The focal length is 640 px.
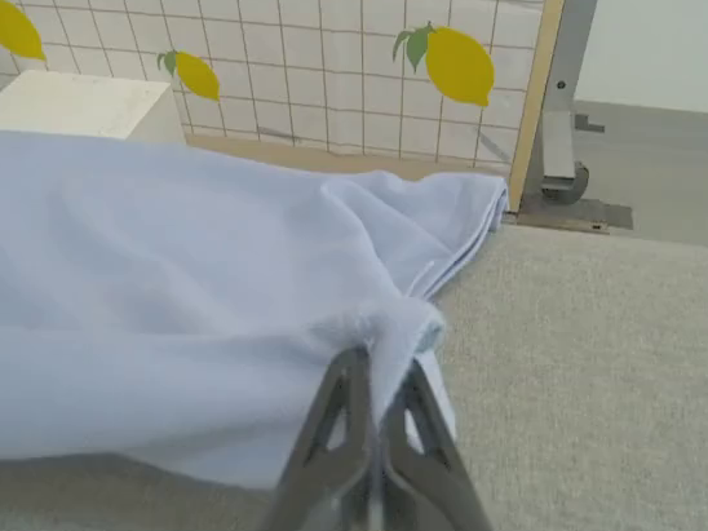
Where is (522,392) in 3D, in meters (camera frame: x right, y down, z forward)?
(0.066, 0.050, 0.247)

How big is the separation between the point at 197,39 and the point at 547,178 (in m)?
0.482

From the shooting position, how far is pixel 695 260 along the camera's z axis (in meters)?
0.319

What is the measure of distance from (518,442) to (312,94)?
0.674m

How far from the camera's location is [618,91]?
0.932m

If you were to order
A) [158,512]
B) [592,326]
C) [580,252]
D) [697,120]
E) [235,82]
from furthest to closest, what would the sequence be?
1. [697,120]
2. [235,82]
3. [580,252]
4. [592,326]
5. [158,512]

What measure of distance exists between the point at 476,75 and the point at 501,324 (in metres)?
0.555

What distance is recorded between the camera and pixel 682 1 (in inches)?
32.65

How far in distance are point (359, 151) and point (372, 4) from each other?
0.198m

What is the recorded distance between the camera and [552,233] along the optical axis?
34.5 centimetres

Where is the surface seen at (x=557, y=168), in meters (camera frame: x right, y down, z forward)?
(0.264, -0.124, 0.835)

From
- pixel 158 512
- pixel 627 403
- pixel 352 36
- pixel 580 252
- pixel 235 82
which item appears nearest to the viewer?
pixel 158 512

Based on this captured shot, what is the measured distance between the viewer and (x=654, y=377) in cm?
25.6

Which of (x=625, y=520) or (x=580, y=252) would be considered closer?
(x=625, y=520)

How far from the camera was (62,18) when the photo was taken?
837 millimetres

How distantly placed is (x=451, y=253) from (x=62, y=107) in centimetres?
70.6

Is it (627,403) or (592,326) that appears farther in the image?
(592,326)

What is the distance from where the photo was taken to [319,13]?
75.7cm

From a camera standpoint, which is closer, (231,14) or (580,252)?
(580,252)

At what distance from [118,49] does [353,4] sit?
327 millimetres

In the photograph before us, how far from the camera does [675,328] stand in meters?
0.278

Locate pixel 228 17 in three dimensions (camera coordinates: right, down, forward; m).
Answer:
(-0.150, -0.296, 0.784)

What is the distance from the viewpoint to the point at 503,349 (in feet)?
0.868
